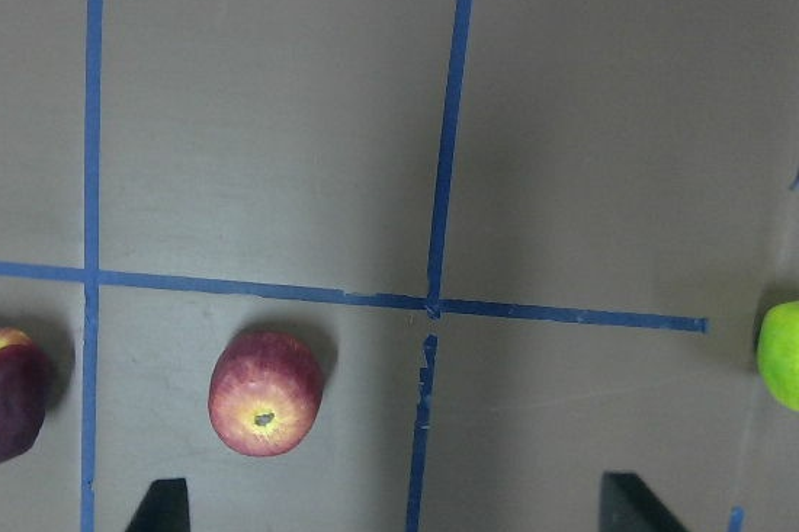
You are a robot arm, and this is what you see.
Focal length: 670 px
If the gripper were to line up with the red apple at column 268, row 380, would it shift left or right?
A) right
B) left
B) left
How far is the fingertip position from the green apple at column 775, row 369?
A) 0.094 meters
B) 0.047 meters
C) 0.385 meters
D) 0.190 meters
C) 0.385 meters
what is distance of the red apple at column 268, row 380 to the camera
A) 0.418 meters
B) 0.287 meters
A) 0.418 meters
